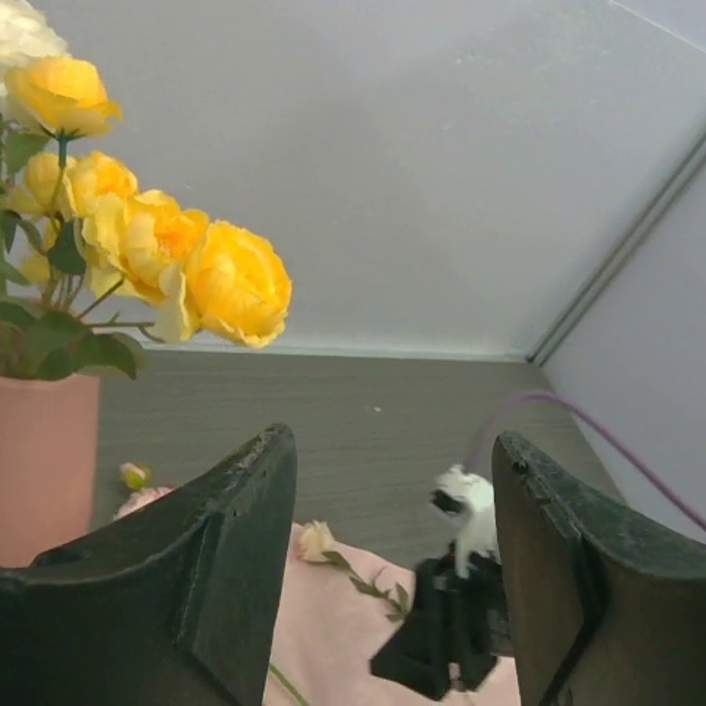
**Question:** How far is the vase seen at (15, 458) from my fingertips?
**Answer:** The vase seen at (15, 458) sits 402 mm from the gripper's fingertips.

